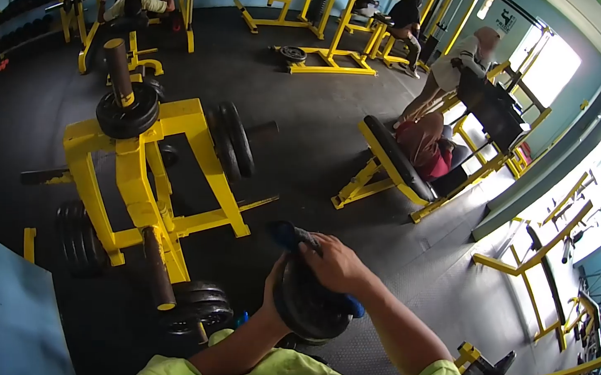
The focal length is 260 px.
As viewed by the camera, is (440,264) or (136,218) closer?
(136,218)

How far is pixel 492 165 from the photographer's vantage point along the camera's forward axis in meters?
1.785

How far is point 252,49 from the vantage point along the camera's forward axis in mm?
2398

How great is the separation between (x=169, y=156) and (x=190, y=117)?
2.319 ft

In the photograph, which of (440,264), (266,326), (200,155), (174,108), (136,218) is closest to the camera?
(266,326)

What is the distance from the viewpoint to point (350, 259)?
37.2 cm

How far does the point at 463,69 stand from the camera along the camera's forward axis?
1685mm

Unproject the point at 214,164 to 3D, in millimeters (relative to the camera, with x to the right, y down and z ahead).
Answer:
(-265, -69, 759)

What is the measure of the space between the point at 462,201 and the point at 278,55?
2.413 meters

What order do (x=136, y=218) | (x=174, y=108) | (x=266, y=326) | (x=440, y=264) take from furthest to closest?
(x=440, y=264), (x=174, y=108), (x=136, y=218), (x=266, y=326)

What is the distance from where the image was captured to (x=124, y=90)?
0.415 m

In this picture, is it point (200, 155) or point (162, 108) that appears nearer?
point (162, 108)

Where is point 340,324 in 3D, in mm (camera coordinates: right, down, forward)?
(64, 218, 362)

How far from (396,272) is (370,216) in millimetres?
455

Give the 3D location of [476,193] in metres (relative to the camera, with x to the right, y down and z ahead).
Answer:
(1.999, 0.111, 2.403)

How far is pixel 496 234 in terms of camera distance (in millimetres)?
2215

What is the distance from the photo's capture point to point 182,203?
1.524 metres

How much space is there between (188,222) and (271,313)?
0.848 metres

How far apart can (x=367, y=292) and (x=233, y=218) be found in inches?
34.56

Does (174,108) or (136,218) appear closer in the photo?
(136,218)

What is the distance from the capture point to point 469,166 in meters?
2.523

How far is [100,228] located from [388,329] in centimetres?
99.3

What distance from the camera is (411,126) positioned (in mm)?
1395
